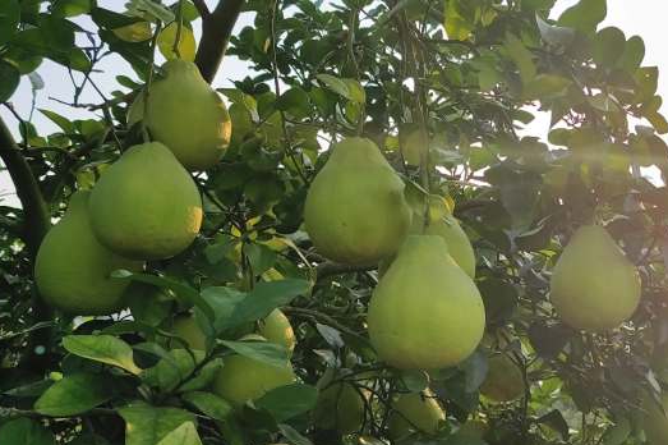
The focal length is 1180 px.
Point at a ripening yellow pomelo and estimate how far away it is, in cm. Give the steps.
Location: (424, 308)
Edges: (424, 368), (425, 235)
Size in pixels = sqrt((425 - 424)**2 + (368 - 235)**2) = 133 px
Actual size ~ 16.9 cm
Depth = focal length * actual size / size in pixels = 1180 * 16.9 / 133 = 149.9 cm
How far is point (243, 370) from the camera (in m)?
1.581
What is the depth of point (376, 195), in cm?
158.3
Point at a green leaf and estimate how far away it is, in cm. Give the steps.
Location: (171, 287)
Edges: (115, 270), (213, 312)
Size in pixels = sqrt((213 - 115)**2 + (312 - 270)**2) = 107 px
Actual size ~ 12.1 cm
Depth = focal length * actual size / size in pixels = 1180 * 12.1 / 107 = 133.4 cm
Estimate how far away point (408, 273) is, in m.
1.515
